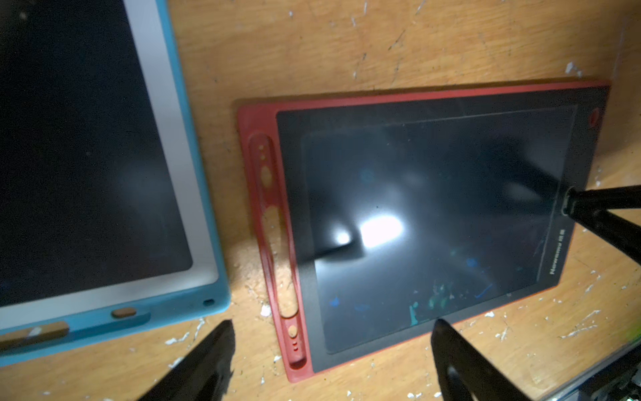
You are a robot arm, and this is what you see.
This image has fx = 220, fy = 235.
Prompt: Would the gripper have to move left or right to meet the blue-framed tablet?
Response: Left

